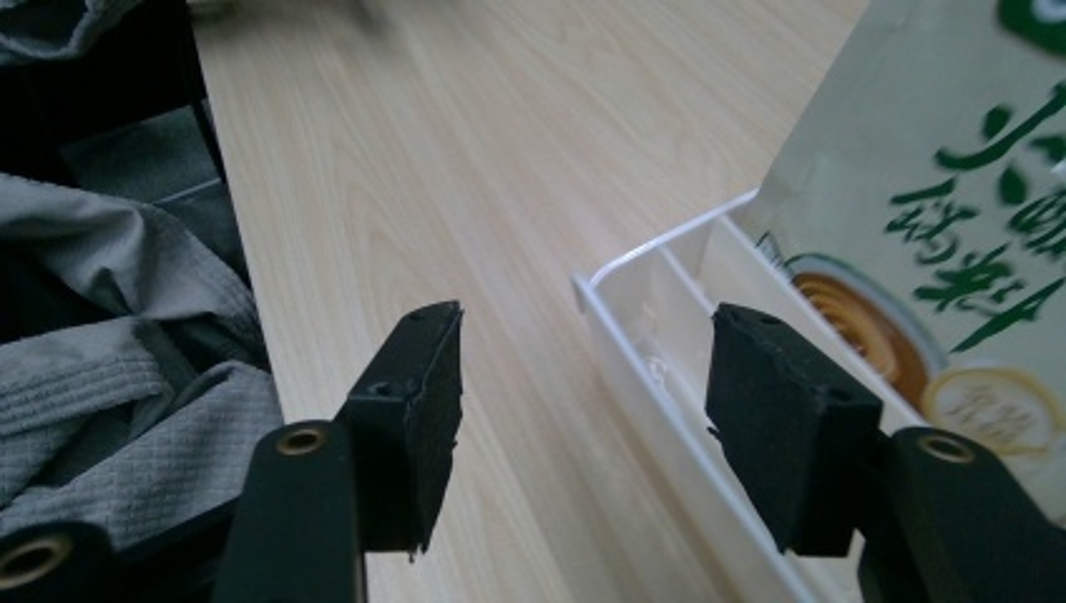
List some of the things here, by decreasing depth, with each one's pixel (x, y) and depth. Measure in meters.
gray fabric garment: [142, 420]; 0.315 m
white plastic tray: [649, 310]; 0.240 m
green and white package: [916, 202]; 0.153 m

